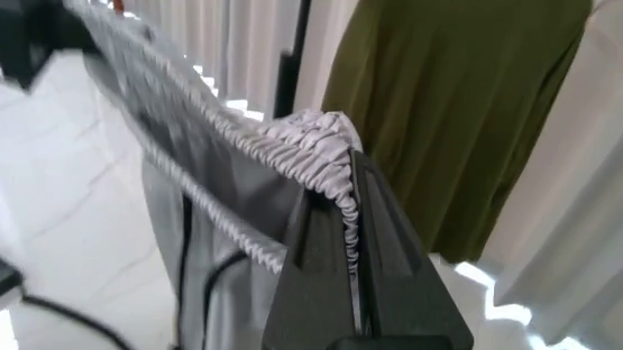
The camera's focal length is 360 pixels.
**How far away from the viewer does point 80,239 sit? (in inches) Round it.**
46 inches

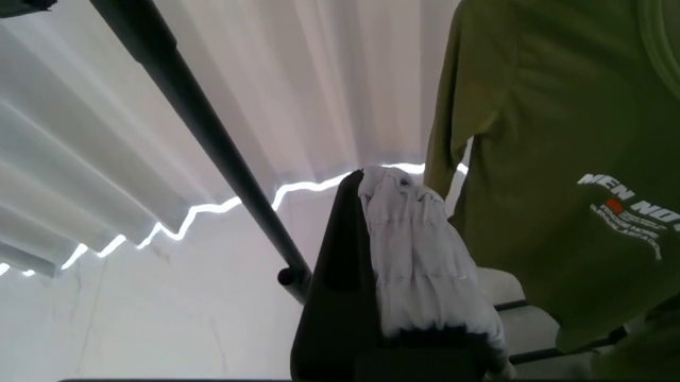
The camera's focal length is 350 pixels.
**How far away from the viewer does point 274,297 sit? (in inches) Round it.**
47 inches

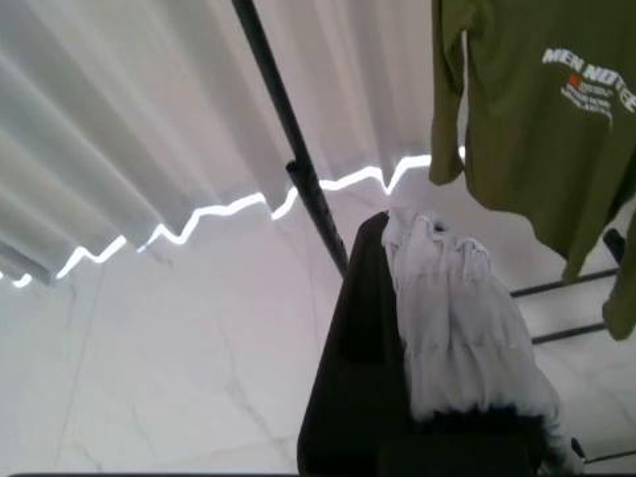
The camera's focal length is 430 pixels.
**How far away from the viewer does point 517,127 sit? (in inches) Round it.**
25 inches

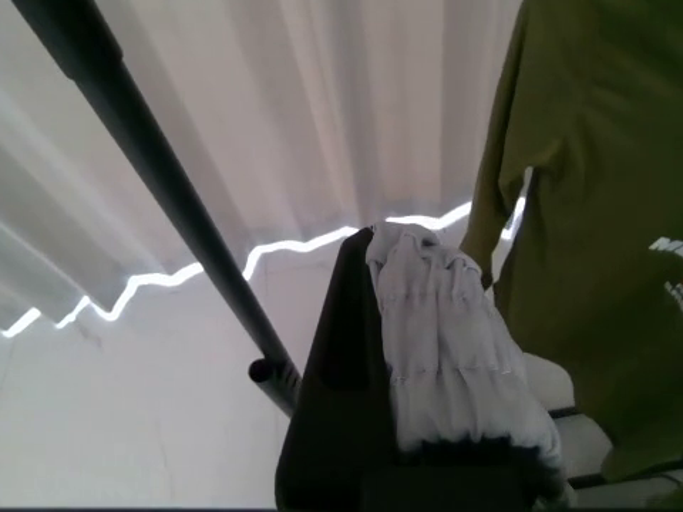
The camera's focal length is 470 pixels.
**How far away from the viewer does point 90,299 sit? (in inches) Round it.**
52 inches

